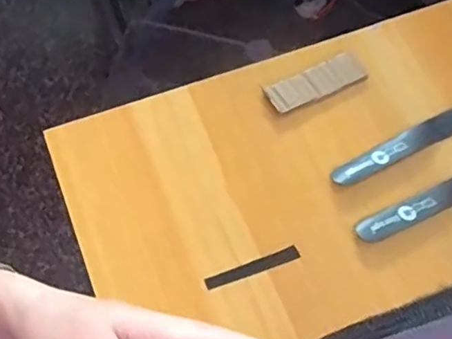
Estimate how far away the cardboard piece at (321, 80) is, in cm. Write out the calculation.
Endpoints: (269, 104), (361, 64)
True span ≈ 8.2 cm
Apparent span = √((361 - 269)² + (104 - 64)²) = 100 px
Focal length ≈ 550 px
Distance from the camera = focal length · true span / apparent span = 550 · 8.2 / 100 = 45.1 cm
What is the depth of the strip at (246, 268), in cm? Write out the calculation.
Endpoints: (206, 286), (298, 251)
True span ≈ 7.1 cm
Apparent span = √((298 - 206)² + (286 - 251)²) = 98 px
Distance from the camera = focal length · true span / apparent span = 550 · 7.1 / 98 = 39.8 cm
